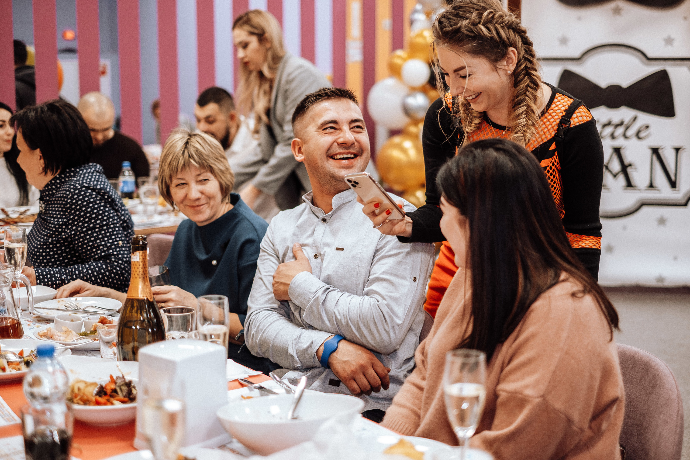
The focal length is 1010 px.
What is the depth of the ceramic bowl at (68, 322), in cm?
241.3
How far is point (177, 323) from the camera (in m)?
2.22
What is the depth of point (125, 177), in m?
4.42
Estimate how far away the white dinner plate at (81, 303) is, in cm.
259.7
